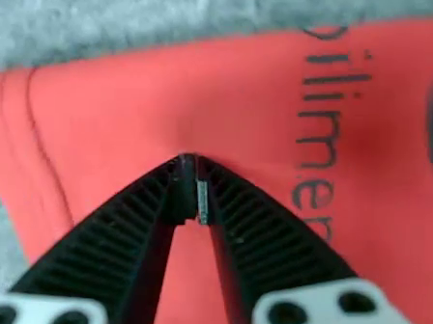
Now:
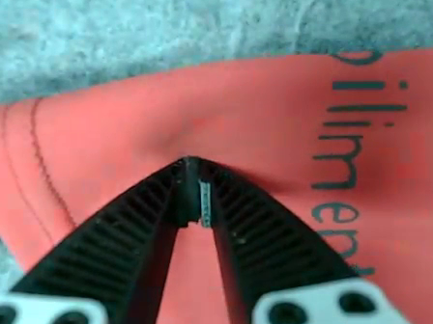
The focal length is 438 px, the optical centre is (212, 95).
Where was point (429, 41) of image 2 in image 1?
[378, 3]
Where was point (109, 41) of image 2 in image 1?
[83, 0]
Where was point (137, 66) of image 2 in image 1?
[110, 25]
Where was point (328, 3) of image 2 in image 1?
out of view
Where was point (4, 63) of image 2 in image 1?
out of view
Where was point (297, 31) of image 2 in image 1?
out of view
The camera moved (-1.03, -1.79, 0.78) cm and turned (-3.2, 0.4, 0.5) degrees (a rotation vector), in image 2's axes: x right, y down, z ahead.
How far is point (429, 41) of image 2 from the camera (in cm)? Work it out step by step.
In image 1: (378, 3)
Lens distortion: small
With the camera's turn undone = (378, 3) rotated by (3.2, -0.4, -0.5) degrees = (376, -24)
Disparity in y = -24 - 41 = -65 px
Pixels from centre = -24 - 95 = -119 px
Depth = (focal length * move down - pixels from centre * move ahead) / disparity = (438 * (-1.79) - (-119) * 0.78) / (-65) = (-784.02 - (-92.82)) / (-65) = -691.2 / (-65) = 10.6 cm
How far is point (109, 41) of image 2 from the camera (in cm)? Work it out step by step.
In image 1: (83, 0)
Lens distortion: small
With the camera's turn undone = (83, 0) rotated by (3.2, -0.4, -0.5) degrees = (77, -25)
Disparity in y = -25 - 41 = -66 px
Pixels from centre = -25 - 95 = -120 px
Depth = (focal length * move down - pixels from centre * move ahead) / disparity = (438 * (-1.79) - (-120) * 0.78) / (-66) = (-784.02 - (-93.6)) / (-66) = -690.42 / (-66) = 10.5 cm
